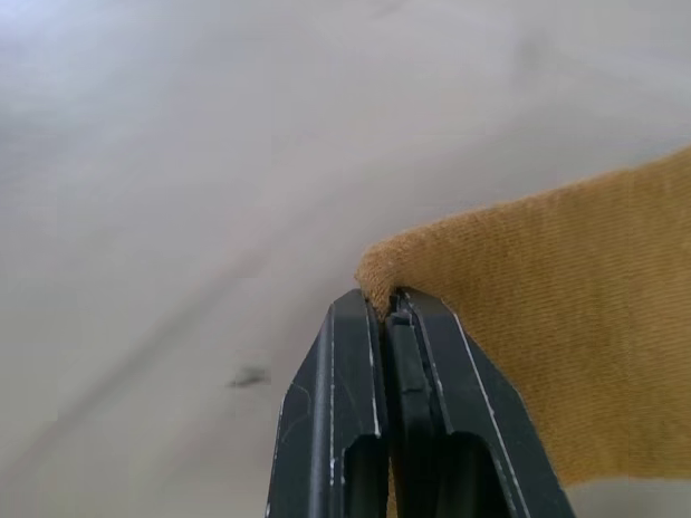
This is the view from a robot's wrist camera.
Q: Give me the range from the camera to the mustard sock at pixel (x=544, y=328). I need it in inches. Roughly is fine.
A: 4 inches
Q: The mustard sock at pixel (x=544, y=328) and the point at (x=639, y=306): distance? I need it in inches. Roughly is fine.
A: 1 inch
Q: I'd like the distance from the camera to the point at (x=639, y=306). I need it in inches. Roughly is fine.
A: 4 inches
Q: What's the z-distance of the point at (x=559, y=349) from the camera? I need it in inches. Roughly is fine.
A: 4 inches
